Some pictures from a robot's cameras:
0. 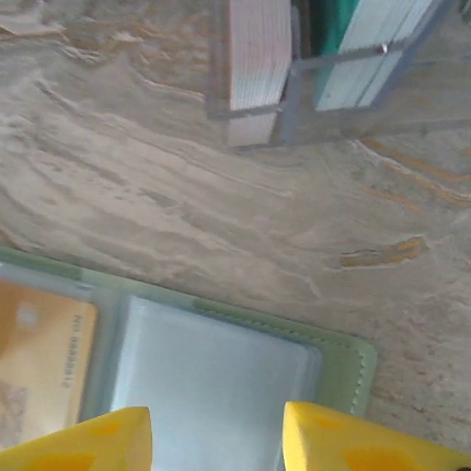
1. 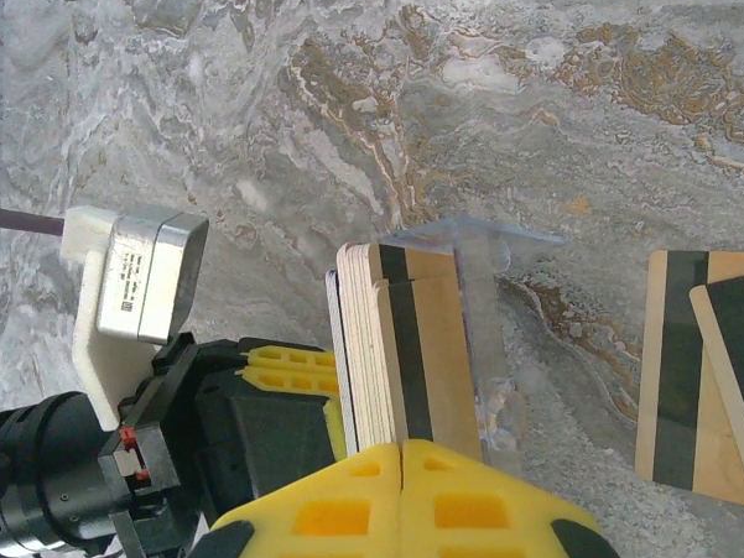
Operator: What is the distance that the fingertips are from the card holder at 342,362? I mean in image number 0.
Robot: 5.1 centimetres.
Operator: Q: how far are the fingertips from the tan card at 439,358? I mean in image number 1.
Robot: 3.0 centimetres.
